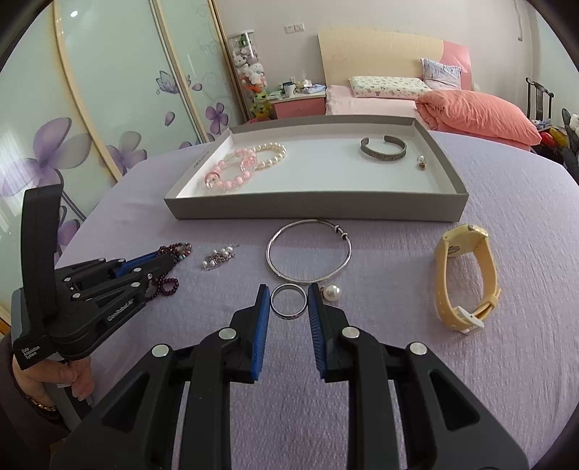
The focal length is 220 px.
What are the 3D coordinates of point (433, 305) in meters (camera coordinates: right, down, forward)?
(0.106, 0.052, 0.132)

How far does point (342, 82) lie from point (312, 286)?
6.981ft

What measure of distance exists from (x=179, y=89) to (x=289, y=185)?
1.510 m

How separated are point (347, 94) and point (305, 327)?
1.823 metres

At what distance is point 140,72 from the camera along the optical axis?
2.657 feet

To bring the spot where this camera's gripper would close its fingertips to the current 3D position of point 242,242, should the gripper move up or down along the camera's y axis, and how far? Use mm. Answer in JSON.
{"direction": "up", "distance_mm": 30}

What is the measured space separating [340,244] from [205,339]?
0.463 feet

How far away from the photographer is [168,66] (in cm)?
99.4

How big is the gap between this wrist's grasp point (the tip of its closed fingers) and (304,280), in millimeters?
43

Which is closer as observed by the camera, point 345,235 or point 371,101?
point 345,235

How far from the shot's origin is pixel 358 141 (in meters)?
0.302

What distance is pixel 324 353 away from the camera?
0.231 ft

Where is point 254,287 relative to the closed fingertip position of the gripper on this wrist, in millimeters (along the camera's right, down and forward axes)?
(-29, 6, 46)

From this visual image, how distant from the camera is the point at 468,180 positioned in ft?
0.692

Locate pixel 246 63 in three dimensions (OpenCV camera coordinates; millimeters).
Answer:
(-379, -1533, 1531)

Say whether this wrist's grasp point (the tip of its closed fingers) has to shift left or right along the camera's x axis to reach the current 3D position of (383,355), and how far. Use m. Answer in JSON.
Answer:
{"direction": "right", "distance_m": 0.034}

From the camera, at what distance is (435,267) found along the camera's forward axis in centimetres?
15.2

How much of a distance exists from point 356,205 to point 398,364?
14.5 centimetres

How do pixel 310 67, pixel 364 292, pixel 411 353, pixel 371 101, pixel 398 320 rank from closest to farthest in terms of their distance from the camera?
pixel 411 353 → pixel 398 320 → pixel 364 292 → pixel 371 101 → pixel 310 67

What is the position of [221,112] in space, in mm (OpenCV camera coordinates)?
(-590, -1073, 1679)

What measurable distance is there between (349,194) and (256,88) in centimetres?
206.6

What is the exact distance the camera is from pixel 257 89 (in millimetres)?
1740

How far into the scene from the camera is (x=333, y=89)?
5.194ft

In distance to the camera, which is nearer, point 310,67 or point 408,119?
point 408,119

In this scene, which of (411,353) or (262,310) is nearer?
(411,353)

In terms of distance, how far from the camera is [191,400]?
0.145 feet

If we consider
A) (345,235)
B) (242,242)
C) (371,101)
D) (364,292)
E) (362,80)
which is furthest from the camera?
(362,80)
